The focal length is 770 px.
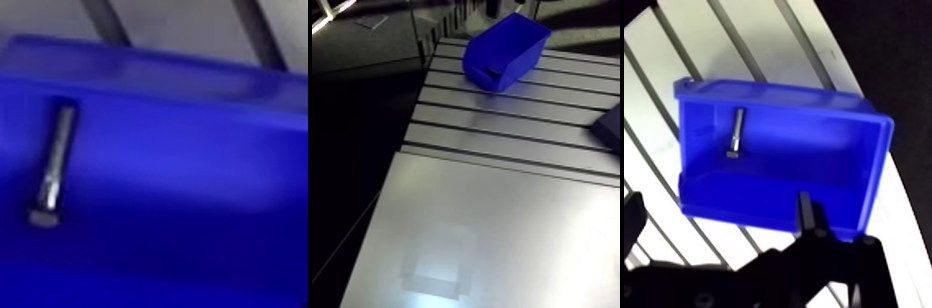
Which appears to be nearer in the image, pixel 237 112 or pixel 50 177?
pixel 237 112

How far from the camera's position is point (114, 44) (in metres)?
0.284

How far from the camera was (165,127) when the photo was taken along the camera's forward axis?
290mm

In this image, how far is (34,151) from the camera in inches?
11.39

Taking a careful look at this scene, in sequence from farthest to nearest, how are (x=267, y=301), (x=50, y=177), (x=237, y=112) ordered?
(x=267, y=301), (x=50, y=177), (x=237, y=112)

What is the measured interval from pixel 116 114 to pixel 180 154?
2.9 centimetres

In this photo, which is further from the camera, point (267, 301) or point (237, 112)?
point (267, 301)

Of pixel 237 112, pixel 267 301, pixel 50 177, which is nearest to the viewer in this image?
pixel 237 112

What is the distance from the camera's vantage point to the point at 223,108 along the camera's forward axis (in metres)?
0.214

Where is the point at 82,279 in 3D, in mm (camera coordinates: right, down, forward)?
(-28, 49, 295)

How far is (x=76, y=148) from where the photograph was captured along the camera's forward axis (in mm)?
289

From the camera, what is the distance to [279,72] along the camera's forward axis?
0.278 metres

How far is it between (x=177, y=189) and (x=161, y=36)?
0.059 m

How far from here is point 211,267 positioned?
305 millimetres

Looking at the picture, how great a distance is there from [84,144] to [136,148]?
2.0cm

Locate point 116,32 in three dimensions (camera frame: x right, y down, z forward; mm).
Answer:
(-13, -45, 283)

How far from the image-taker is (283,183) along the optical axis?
0.300 meters

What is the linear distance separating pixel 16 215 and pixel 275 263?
0.106 metres

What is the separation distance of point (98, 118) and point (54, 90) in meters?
0.078

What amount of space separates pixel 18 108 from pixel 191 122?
0.214ft

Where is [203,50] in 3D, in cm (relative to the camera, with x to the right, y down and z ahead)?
(1.9, -3.8, 28.4)

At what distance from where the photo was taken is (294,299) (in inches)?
11.84

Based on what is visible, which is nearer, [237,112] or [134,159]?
[237,112]
